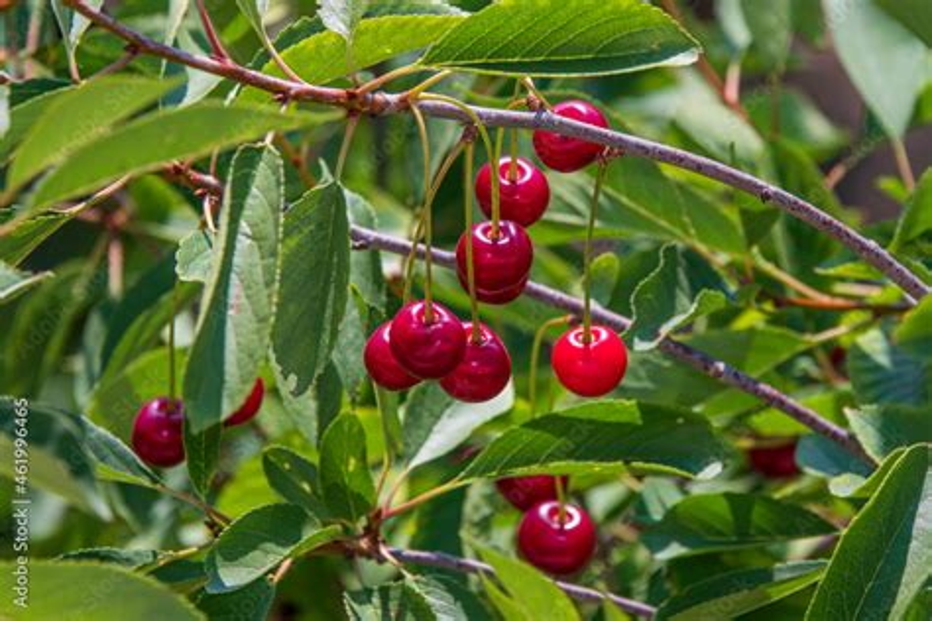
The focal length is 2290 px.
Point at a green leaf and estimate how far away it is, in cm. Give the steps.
Position in the image: (162, 146)
Endpoints: (32, 197), (327, 114)
Apparent span = sqrt((327 - 32)^2 + (197 - 114)^2) = 306 px
True span ≈ 7.0 cm
Depth = focal length * true span / apparent span = 2290 * 7.0 / 306 = 52.4 cm
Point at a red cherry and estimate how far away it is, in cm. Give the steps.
Position in the image: (496, 262)
Endpoints: (490, 303), (504, 221)
Apparent span = sqrt((504 - 490)^2 + (303 - 221)^2) = 83 px
True span ≈ 2.3 cm
Depth = focal length * true span / apparent span = 2290 * 2.3 / 83 = 63.5 cm
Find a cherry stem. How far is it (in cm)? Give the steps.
Position in the image: (425, 211)
Endpoints: (415, 105), (429, 323)
Apparent span = sqrt((429 - 415)^2 + (323 - 105)^2) = 218 px
True span ≈ 5.8 cm
Depth = focal length * true span / apparent span = 2290 * 5.8 / 218 = 60.9 cm
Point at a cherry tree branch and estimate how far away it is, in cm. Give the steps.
Position in the image: (665, 344)
Endpoints: (354, 226), (873, 462)
Apparent span = sqrt((873 - 354)^2 + (462 - 226)^2) = 570 px
True span ≈ 17.5 cm
Depth = focal length * true span / apparent span = 2290 * 17.5 / 570 = 70.3 cm
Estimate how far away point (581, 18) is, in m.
0.612
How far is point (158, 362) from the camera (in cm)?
77.7
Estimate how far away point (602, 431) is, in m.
0.682
